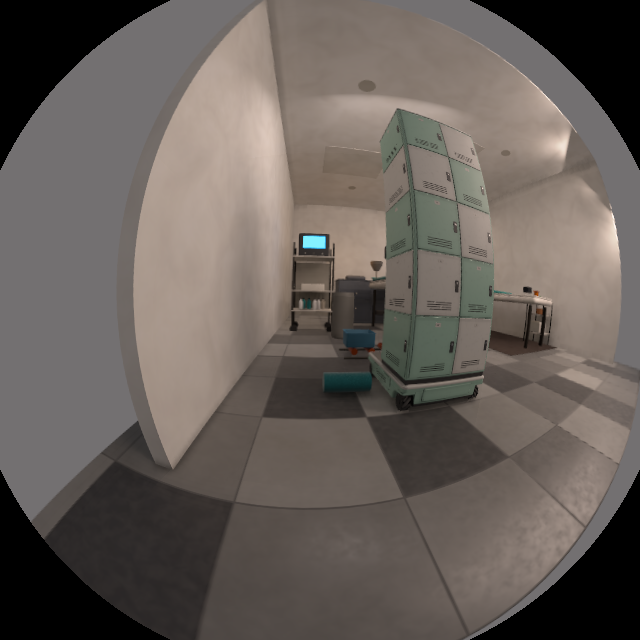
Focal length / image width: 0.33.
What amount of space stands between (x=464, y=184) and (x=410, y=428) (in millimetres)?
1294

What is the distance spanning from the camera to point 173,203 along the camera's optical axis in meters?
0.51

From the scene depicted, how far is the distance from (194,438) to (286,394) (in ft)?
1.95

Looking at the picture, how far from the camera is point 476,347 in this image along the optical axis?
92.6 centimetres

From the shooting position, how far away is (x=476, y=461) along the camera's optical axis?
1.710ft

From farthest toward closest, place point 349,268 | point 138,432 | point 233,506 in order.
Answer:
point 349,268, point 138,432, point 233,506

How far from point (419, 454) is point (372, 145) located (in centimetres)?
375.5

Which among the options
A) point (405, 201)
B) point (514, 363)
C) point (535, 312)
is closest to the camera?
point (405, 201)

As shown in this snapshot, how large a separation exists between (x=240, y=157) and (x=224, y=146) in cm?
27.9

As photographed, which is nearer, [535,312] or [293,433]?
[293,433]

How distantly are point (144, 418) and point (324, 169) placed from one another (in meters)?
4.33

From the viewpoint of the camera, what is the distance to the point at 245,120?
891mm

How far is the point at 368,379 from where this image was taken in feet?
3.88

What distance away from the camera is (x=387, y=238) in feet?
3.81

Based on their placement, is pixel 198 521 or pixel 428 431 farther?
pixel 428 431

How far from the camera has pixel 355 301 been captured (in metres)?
4.17

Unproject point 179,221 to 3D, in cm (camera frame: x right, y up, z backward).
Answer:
(-48.8, 34.2, -57.1)

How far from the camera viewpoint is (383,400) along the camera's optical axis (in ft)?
3.62

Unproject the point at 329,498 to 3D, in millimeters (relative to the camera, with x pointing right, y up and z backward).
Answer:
(28, -525, -471)

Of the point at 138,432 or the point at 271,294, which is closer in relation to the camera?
the point at 138,432

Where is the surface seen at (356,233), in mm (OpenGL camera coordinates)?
(977, 2316, -5323)

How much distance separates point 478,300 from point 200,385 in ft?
4.59

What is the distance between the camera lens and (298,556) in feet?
0.88
